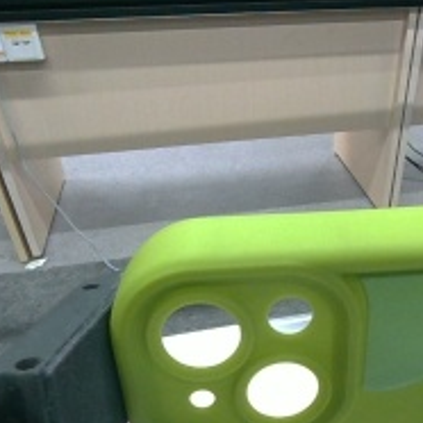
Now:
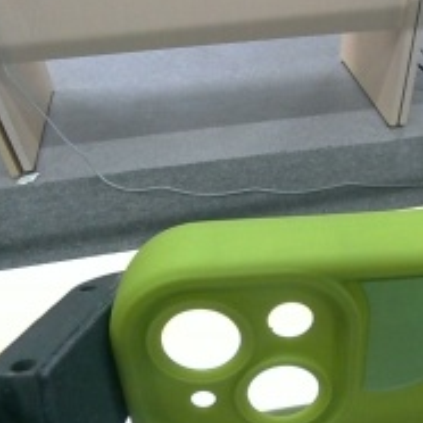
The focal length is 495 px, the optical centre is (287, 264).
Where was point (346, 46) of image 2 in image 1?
[339, 142]
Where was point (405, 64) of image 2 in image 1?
[394, 158]
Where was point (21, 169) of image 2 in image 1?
[30, 254]
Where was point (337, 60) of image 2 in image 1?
[331, 153]
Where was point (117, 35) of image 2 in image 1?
[128, 135]
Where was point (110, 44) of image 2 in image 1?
[121, 142]
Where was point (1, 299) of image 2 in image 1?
hidden
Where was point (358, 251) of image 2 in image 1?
moved
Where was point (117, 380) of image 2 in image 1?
on the gripper
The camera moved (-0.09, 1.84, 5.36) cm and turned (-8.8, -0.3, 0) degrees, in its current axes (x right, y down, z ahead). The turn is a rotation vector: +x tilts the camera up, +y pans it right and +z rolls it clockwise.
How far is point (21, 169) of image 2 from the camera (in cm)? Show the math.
In image 1: (30, 254)
Lens distortion: small
Without the rotation = (30, 254) rotated by (8.8, 0.3, 0) degrees = (29, 177)
Shift in x = 29 - 21 = 8 px, too small to triangulate
Estimated depth ≈ 147.6 cm
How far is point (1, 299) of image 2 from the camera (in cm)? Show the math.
In image 1: hidden, so can't triangulate
Estimated depth ≈ 30.6 cm
